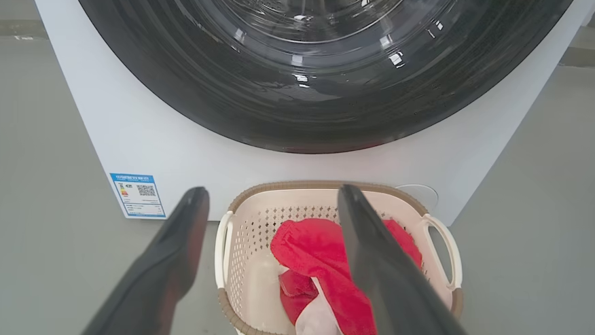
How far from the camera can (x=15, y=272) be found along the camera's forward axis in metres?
0.517

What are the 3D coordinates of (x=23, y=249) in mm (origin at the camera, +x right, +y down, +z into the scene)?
(-492, 148, 549)

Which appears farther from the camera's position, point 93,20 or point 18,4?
point 18,4

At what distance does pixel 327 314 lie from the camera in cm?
45.8

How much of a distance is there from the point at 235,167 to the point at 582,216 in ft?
2.482

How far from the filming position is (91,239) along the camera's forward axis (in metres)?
0.579

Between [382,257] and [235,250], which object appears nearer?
[382,257]

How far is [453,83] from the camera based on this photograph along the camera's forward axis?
1.262ft

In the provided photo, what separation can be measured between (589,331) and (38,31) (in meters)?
1.655

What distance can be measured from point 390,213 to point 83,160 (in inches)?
26.10

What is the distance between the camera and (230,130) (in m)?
0.418

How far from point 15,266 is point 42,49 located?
886mm

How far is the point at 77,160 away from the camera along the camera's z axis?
0.711 meters

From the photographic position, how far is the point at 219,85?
37.8 cm

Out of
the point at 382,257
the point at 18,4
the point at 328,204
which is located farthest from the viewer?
the point at 18,4

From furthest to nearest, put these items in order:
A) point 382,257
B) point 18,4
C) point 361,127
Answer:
point 18,4 → point 361,127 → point 382,257

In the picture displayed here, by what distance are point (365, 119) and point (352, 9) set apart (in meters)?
0.132

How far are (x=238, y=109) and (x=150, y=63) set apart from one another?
11.1 cm

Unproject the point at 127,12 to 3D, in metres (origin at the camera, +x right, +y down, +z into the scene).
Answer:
(-0.170, -0.156, 0.317)

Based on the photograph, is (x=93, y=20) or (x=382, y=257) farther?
(x=93, y=20)

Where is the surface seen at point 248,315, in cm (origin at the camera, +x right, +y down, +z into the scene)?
(-7.4, 23.2, 50.9)

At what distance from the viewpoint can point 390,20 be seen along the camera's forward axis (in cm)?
39.4

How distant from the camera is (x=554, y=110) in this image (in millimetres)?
1060
